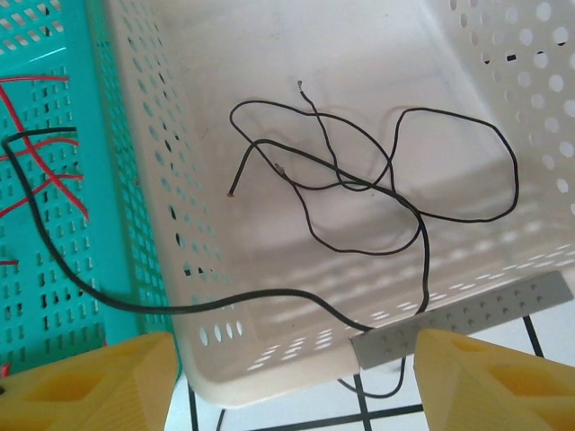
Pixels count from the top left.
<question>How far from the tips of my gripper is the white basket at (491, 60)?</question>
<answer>Looks like 8.5 in.</answer>
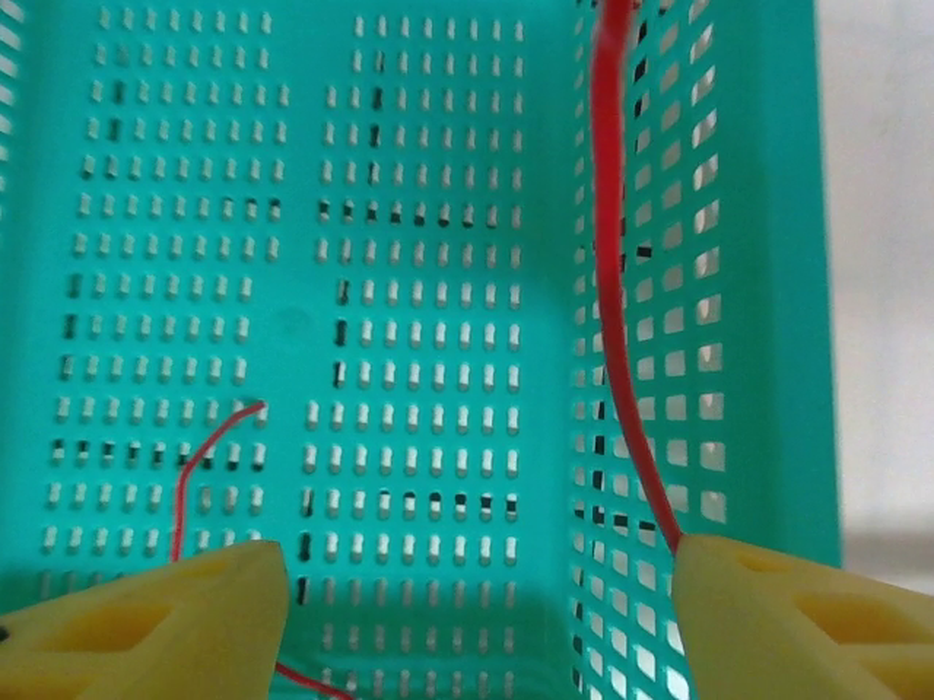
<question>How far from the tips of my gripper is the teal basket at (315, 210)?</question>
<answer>Looks like 6.3 in.</answer>
